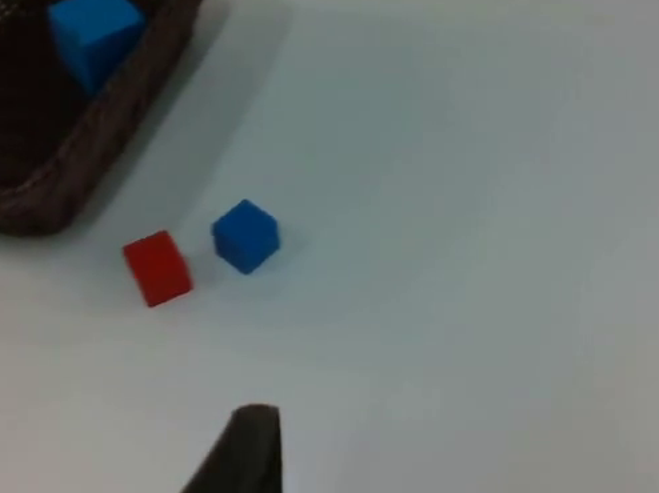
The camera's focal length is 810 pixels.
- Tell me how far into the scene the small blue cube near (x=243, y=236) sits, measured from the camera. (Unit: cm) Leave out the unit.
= 47.5
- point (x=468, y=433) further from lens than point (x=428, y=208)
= no
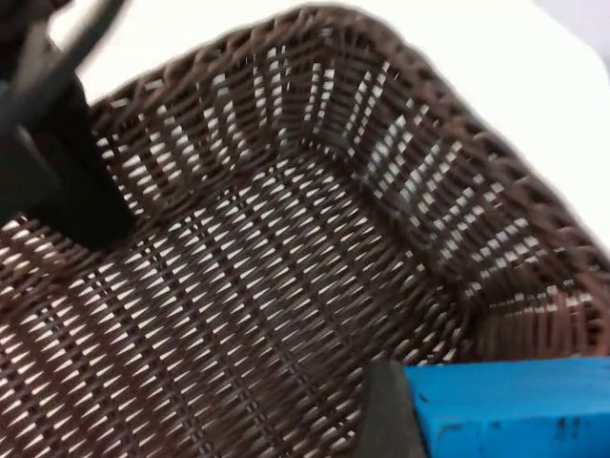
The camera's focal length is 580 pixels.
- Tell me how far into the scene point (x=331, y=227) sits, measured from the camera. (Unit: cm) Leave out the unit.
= 32.3
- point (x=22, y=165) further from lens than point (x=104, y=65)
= no
